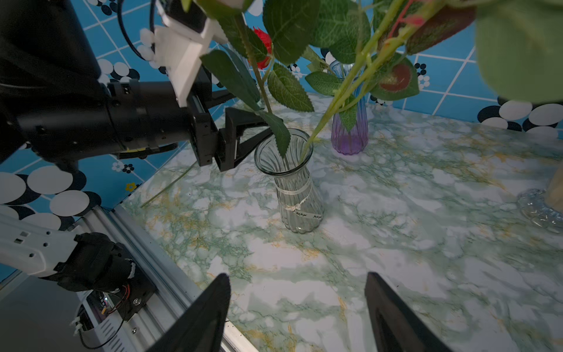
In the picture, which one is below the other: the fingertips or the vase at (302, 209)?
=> the fingertips
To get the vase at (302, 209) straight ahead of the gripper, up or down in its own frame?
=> down
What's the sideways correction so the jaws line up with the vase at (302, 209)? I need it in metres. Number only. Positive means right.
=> +0.016
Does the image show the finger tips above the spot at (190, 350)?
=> yes
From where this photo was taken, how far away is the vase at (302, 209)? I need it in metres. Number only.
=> 0.377
